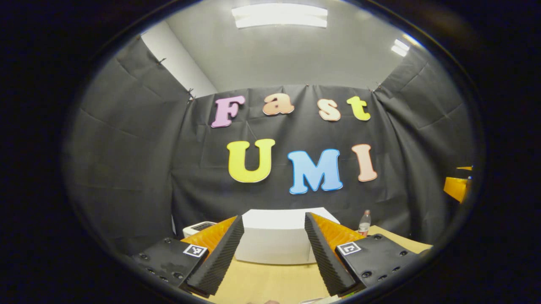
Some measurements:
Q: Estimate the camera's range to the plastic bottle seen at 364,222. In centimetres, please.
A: 50.2 cm
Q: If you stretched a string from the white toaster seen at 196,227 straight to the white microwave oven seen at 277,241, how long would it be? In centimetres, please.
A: 45.1 cm
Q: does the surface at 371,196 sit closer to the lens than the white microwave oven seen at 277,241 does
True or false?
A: false
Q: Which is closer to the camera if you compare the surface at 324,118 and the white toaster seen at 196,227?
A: the white toaster seen at 196,227
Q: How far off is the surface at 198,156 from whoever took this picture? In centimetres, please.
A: 96.4 cm
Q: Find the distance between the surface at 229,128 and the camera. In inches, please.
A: 41.9 in
